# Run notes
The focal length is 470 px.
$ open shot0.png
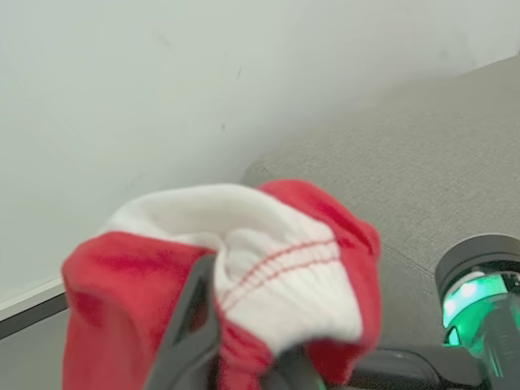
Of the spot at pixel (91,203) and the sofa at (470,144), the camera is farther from the spot at pixel (91,203).
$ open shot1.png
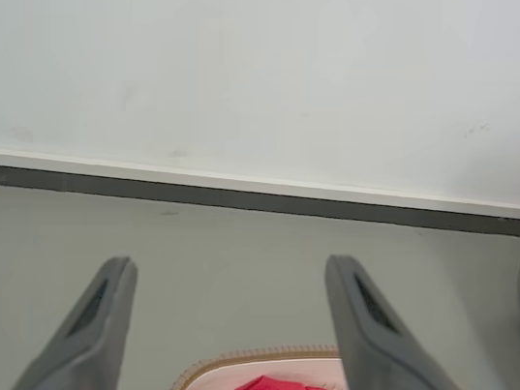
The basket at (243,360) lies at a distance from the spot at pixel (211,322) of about 9 in.
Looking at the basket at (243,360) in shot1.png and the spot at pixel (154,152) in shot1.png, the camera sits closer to the basket at (243,360) in shot1.png.
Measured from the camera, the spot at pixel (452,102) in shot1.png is 31 in away.
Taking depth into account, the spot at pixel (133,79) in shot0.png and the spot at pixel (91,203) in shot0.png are 8 in apart.
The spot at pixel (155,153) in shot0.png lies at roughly 32 in from the camera.
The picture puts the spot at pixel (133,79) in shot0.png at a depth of 28 in.
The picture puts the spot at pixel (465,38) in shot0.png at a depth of 54 in.
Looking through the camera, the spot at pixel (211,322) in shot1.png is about 26 in away.
